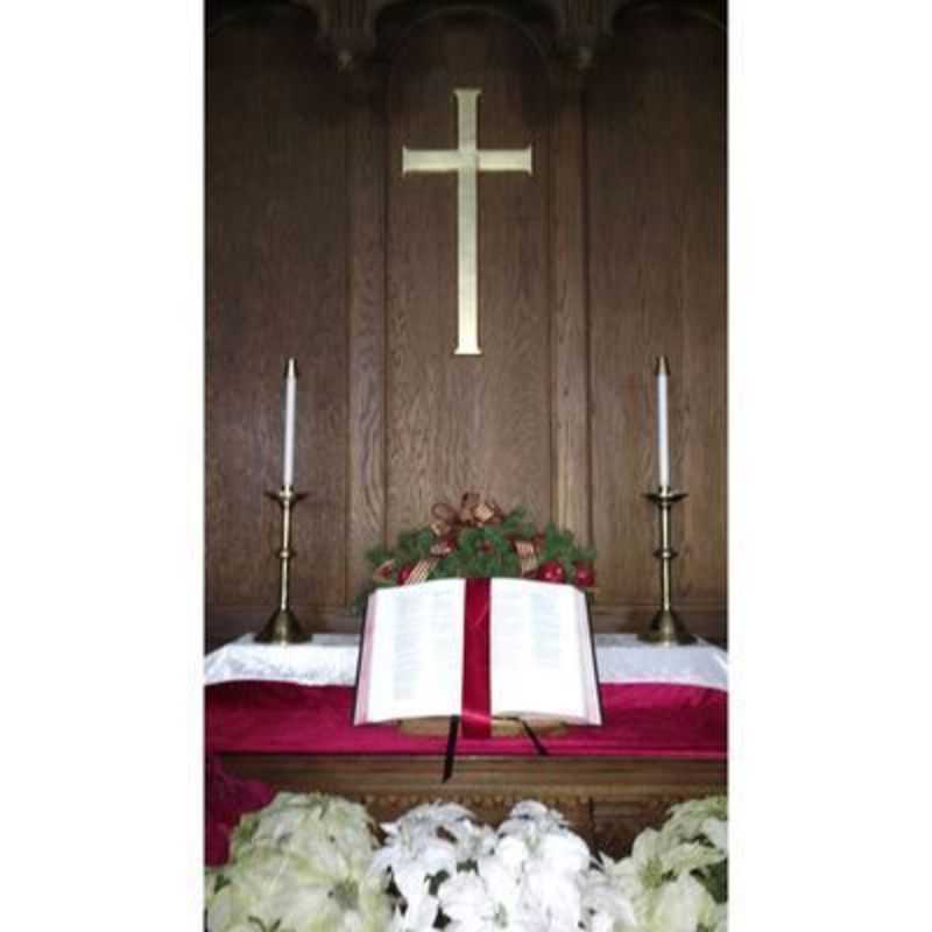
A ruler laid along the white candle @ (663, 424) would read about 0.9 feet.
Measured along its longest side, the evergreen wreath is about 1.5 feet.
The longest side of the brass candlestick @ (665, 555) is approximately 1.1 feet.
